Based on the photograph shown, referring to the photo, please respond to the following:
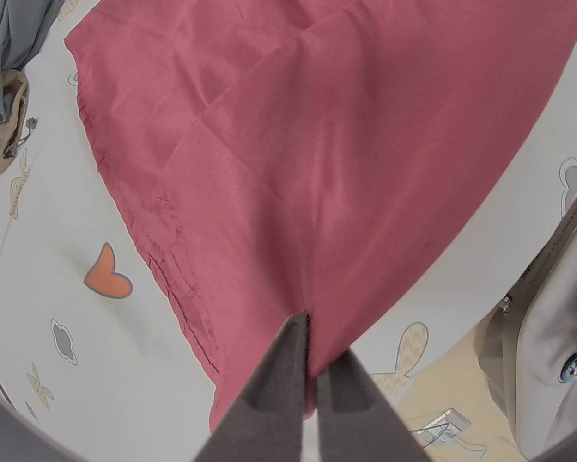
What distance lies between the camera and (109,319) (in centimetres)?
15.9

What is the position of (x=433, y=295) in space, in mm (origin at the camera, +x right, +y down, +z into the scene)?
(78, 37, 117)

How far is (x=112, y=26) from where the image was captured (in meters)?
0.130

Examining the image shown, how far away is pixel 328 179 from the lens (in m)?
0.112

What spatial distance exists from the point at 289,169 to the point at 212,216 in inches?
1.83

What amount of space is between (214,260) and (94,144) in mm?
127

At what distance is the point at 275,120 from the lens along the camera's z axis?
0.361 ft

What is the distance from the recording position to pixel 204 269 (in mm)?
129

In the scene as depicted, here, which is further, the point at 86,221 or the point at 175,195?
the point at 86,221

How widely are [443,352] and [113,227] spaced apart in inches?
9.08

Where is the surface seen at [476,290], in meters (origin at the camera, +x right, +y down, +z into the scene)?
(0.106, 0.038, 0.113)

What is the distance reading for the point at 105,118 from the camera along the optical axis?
0.137 metres

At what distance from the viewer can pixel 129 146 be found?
0.134 m

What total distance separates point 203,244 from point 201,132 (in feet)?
0.197

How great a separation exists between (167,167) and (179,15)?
0.357 feet

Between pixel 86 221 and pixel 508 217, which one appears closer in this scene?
pixel 508 217

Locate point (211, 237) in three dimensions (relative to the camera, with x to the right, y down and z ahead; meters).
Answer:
(-0.040, 0.004, 0.124)

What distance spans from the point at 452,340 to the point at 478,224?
0.228 feet

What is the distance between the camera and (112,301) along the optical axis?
0.509ft

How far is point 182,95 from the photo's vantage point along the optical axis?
0.394 ft
